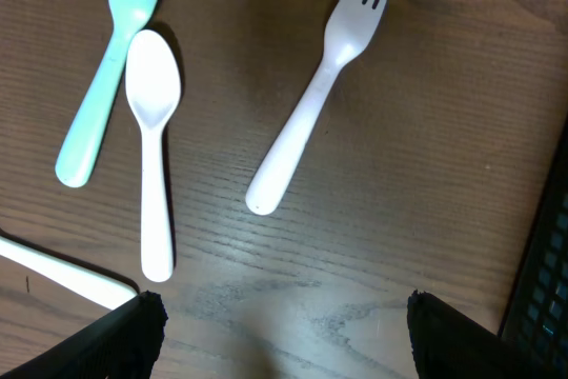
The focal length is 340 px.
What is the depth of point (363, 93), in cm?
20.7
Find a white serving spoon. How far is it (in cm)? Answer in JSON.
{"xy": [151, 72], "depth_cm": 19.7}
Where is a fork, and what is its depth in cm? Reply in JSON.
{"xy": [339, 51], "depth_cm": 19.2}
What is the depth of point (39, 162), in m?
0.22
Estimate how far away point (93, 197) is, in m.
0.23
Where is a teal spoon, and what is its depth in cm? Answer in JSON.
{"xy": [75, 173], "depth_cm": 21.7}
